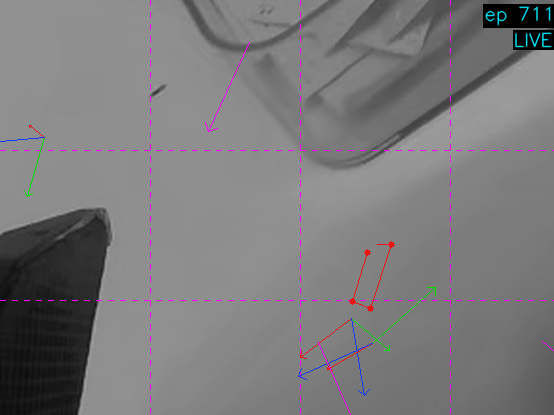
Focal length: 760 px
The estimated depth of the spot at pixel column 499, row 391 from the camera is 144 mm.
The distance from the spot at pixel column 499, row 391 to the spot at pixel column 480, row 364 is 8 mm.
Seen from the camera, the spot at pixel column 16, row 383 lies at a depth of 72 mm.
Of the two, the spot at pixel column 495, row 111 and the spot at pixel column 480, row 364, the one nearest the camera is the spot at pixel column 480, row 364.
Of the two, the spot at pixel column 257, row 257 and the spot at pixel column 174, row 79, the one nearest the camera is the spot at pixel column 257, row 257.
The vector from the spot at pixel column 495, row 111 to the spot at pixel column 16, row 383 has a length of 139 mm.
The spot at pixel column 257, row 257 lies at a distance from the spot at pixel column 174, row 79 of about 68 mm.
